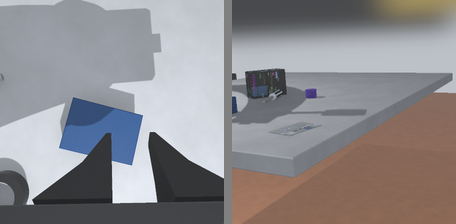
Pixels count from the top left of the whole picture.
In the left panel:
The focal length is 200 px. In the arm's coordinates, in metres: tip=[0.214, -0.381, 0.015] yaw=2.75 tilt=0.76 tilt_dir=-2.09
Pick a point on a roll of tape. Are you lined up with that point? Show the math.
Roll of tape: at (3, 177)
Going straight down, the gripper lands at: (112, 138)
Gap right in the image ≈ -0.106 m
Gap up in the image ≈ -0.036 m
Image right, in the arm's axes = (cos(yaw), sin(yaw)) = (cos(2.75), sin(2.75)) = (-0.924, 0.382)
Image up, in the arm's axes = (-sin(yaw), cos(yaw)) = (-0.382, -0.924)
Move = gap right * image right + gap up * image up = -0.106 * (-0.924, 0.382) + (-0.036) * (-0.382, -0.924) = (0.112, -0.007) m
Target = tip + move = (0.214, -0.381) + (0.112, -0.007) = (0.326, -0.388) m
Distance to move = sqrt(0.112^2 + (-0.007)^2) = 0.112 m
Lined up (within 0.02 m)? 0.112 >= 0.02, so no
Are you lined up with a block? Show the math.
Block: at (95, 125)
Going straight down, the gripper lands at: (112, 138)
Gap right in the image ≈ -0.015 m
Gap up in the image ≈ 0.012 m
Image right, in the arm's axes = (cos(yaw), sin(yaw)) = (cos(2.75), sin(2.75)) = (-0.924, 0.382)
Image up, in the arm's axes = (-sin(yaw), cos(yaw)) = (-0.382, -0.924)
Move = gap right * image right + gap up * image up = -0.015 * (-0.924, 0.382) + 0.012 * (-0.382, -0.924) = (0.009, -0.017) m
Target = tip + move = (0.214, -0.381) + (0.009, -0.017) = (0.223, -0.398) m
Distance to move = sqrt(0.009^2 + (-0.017)^2) = 0.019 m
Lined up (within 0.02 m)? 0.019 < 0.02, so yes
